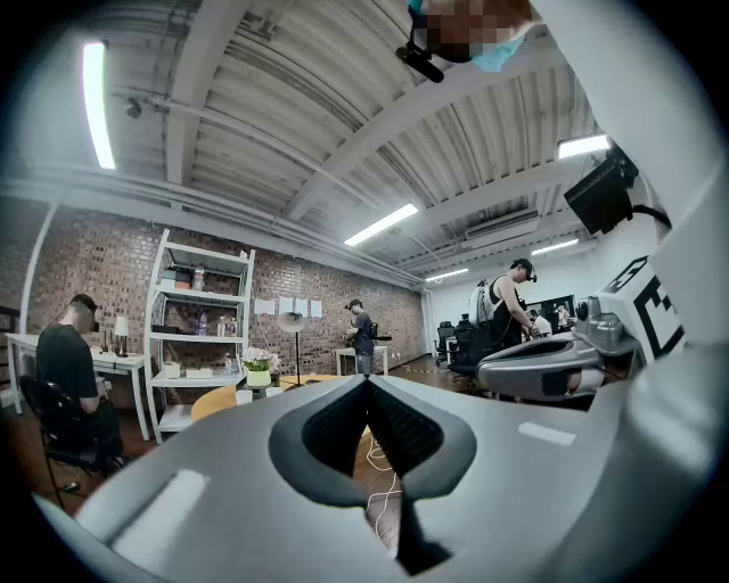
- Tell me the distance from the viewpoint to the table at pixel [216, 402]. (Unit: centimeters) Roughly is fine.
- 58 cm.
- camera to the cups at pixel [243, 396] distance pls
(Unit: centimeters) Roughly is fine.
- It's roughly 56 cm from the lens.
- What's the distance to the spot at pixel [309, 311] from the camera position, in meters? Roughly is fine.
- About 2.75 m.
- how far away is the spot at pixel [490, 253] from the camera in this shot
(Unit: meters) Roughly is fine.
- I'd estimate 4.05 m.
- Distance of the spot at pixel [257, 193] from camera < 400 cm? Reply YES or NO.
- YES
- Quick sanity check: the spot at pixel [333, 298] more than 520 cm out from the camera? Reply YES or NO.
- NO
